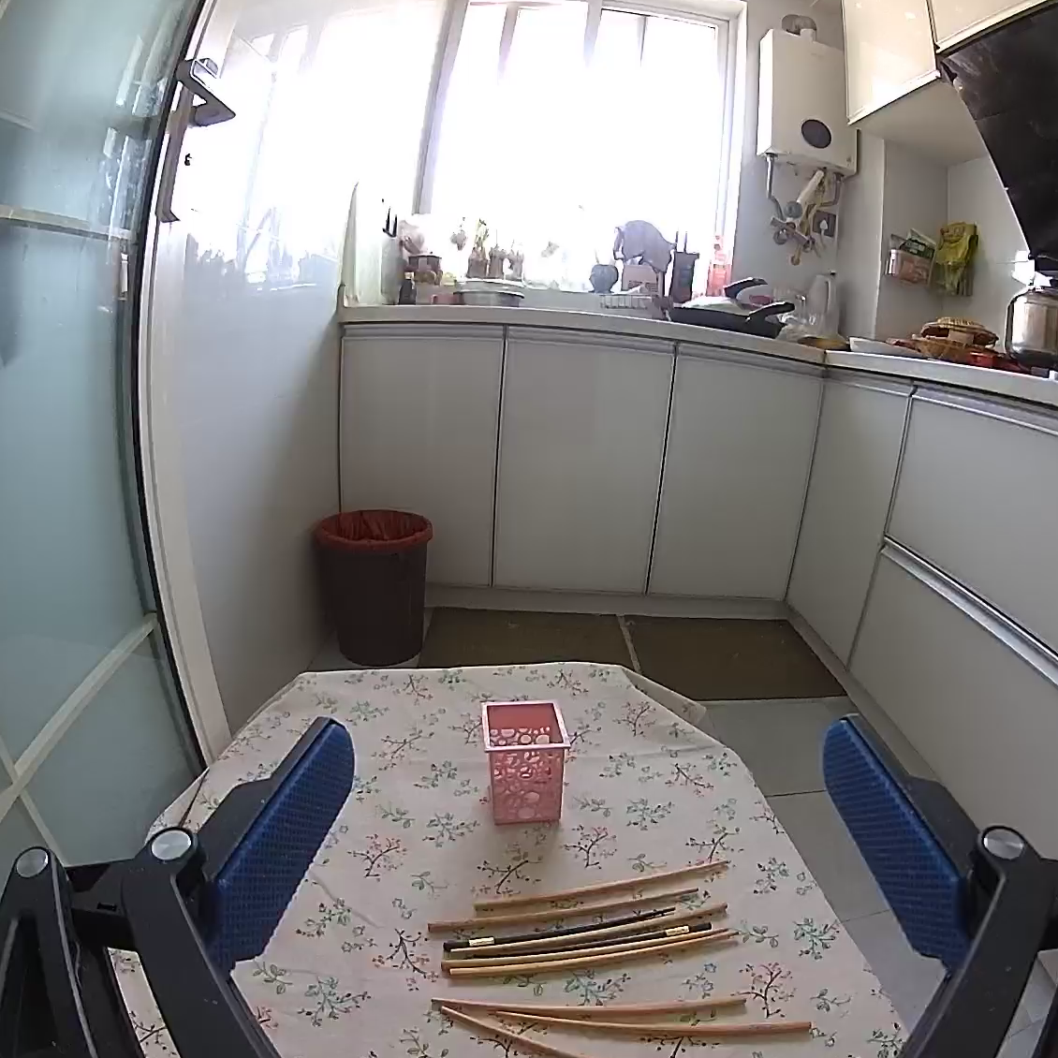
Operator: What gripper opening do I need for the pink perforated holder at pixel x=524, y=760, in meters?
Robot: Approximately 0.071m.
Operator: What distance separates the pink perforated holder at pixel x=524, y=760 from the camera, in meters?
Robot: The camera is 0.505m from the pink perforated holder at pixel x=524, y=760.
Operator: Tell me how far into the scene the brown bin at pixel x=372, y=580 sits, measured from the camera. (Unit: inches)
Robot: That's 45.3in.
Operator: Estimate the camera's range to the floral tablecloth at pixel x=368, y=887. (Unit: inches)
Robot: It's about 16.8in away.
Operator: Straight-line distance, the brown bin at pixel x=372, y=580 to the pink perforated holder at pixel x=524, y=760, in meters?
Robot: They're about 0.772m apart.
